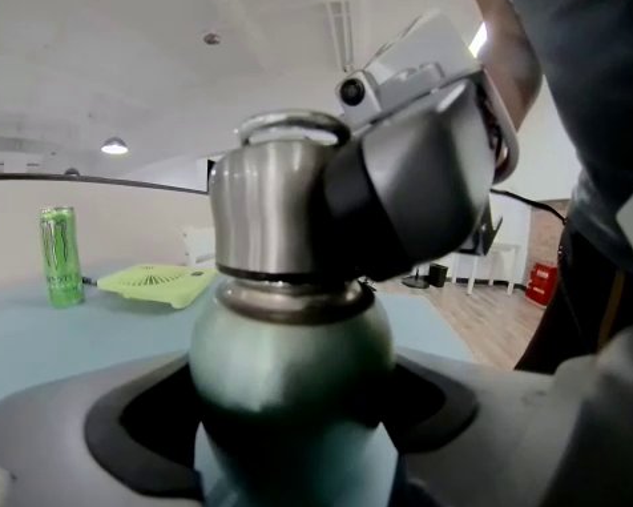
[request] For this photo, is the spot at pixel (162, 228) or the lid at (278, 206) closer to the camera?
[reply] the lid at (278, 206)
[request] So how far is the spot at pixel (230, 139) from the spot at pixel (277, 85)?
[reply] 126.2 cm
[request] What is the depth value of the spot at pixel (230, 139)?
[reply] 315.6 cm
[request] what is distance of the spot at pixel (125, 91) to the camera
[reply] 199.2 cm
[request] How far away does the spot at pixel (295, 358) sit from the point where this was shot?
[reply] 6.6 cm
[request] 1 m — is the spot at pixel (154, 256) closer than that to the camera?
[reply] yes
